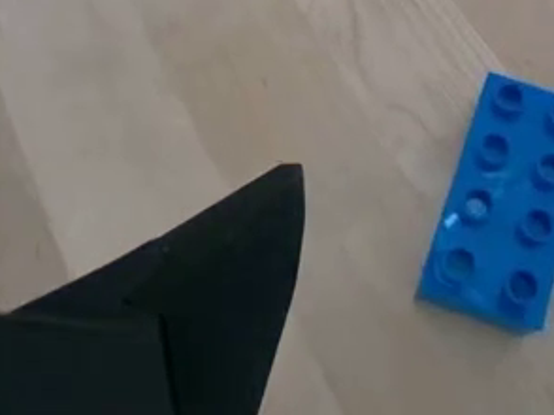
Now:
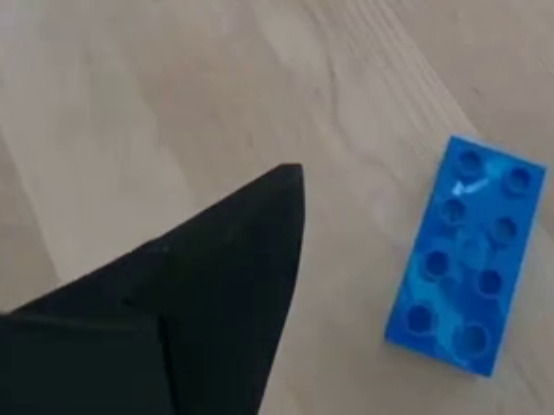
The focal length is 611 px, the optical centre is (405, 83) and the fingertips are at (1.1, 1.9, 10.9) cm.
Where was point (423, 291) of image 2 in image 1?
[460, 242]
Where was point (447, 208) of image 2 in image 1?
[488, 144]
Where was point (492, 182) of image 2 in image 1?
[536, 118]
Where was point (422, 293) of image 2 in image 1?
[462, 239]
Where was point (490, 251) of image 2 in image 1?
[537, 193]
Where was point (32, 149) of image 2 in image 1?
[29, 97]
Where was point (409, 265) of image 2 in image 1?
[443, 216]
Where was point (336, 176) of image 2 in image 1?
[358, 121]
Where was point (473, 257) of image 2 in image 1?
[518, 199]
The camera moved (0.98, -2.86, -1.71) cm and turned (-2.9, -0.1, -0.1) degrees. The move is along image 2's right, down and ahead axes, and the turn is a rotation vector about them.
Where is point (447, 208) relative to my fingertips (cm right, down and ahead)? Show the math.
Same point in image 1: (488, 144)
Lens distortion: small
With the camera's turn undone = (488, 144) rotated by (2.9, 0.1, 0.1) degrees = (489, 113)
Parallax in y = 113 - 208 = -95 px
Pixels from centre = 113 - 83 = 30 px
Depth = (focal length * move down - pixels from centre * move ahead) / parallax = (611 * (-2.86) - 30 * (-1.71)) / (-95) = (-1747.46 - (-51.3)) / (-95) = -1696.16 / (-95) = 17.9 cm
Right of the camera = (x - centre x) * depth / focal length = (447 - 405) * 17.9 / 611 = 1.2 cm
Down from the camera = (y - centre y) * depth / focal length = (208 - 83) * 17.9 / 611 = 3.7 cm
Offset = (right, down, depth) - fingertips = (1.2, 3.7, 17.9) - (1.1, 1.9, 10.9) = (0.1, 1.8, 7.0) cm
Is that point where the fingertips would close? no
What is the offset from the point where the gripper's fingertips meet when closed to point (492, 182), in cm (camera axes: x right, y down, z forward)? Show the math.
Same point in image 1: (536, 118)
Lens distortion: small
With the camera's turn undone = (536, 118) rotated by (2.9, 0.1, 0.1) degrees = (537, 87)
Parallax in y = 87 - 182 = -95 px
Pixels from centre = 87 - 83 = 4 px
Depth = (focal length * move down - pixels from centre * move ahead) / parallax = (611 * (-2.86) - 4 * (-1.71)) / (-95) = (-1747.46 - (-6.84)) / (-95) = -1740.62 / (-95) = 18.3 cm
Right of the camera = (x - centre x) * depth / focal length = (492 - 405) * 18.3 / 611 = 2.6 cm
Down from the camera = (y - centre y) * depth / focal length = (182 - 83) * 18.3 / 611 = 3.0 cm
Offset = (right, down, depth) - fingertips = (2.6, 3.0, 18.3) - (1.1, 1.9, 10.9) = (1.5, 1.1, 7.4) cm
Is that point where the fingertips would close? no
